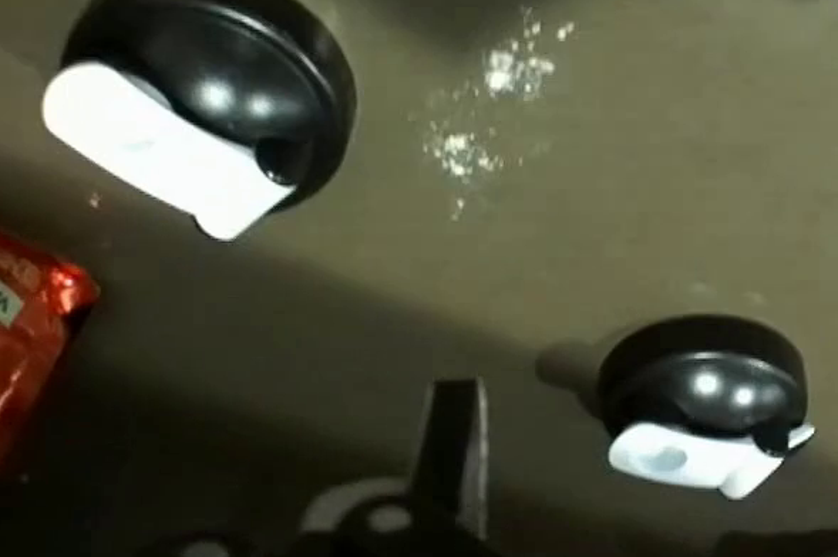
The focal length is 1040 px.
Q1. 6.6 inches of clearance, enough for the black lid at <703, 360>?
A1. Yes.

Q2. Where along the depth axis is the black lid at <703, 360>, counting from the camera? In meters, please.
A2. 0.440 meters.

